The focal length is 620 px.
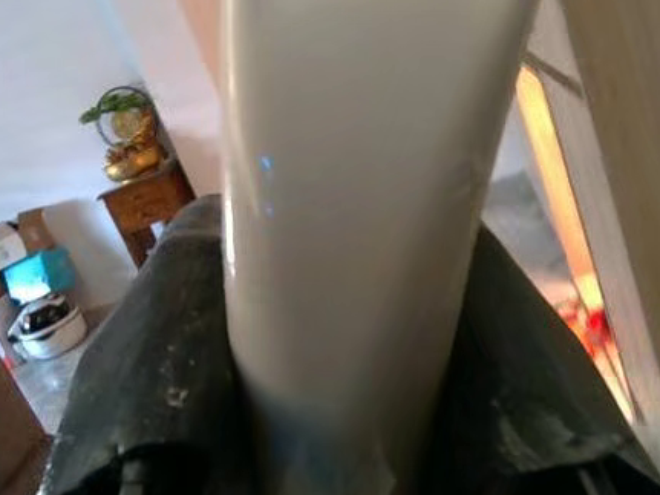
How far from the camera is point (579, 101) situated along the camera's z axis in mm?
820

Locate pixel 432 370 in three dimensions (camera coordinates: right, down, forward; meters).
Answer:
(0.010, 0.012, 0.061)

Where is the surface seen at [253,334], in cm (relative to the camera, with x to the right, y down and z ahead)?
(-0.7, 0.8, 5.9)

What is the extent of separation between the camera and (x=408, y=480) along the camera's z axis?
65 millimetres

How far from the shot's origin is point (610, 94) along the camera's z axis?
0.775m

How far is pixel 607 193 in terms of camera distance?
842mm

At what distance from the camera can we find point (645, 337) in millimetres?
903

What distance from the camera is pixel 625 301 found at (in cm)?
98.8

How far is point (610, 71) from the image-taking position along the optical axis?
2.507 ft

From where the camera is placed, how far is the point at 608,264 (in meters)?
1.048

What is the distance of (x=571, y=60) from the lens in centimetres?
77.8
